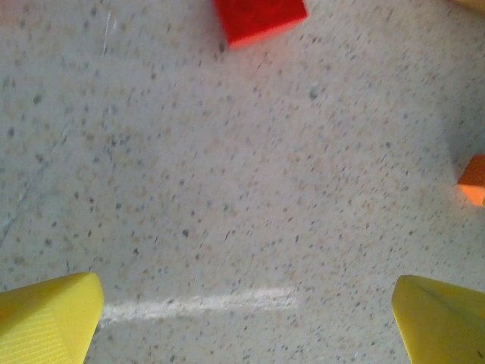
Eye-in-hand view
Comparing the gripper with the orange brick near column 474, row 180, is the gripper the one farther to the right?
No

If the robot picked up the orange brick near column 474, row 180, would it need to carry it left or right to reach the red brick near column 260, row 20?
Left

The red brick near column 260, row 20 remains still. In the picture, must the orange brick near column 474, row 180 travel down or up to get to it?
Up

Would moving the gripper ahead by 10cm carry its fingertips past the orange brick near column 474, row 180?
No

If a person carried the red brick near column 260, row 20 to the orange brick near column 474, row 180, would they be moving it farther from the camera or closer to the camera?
Farther

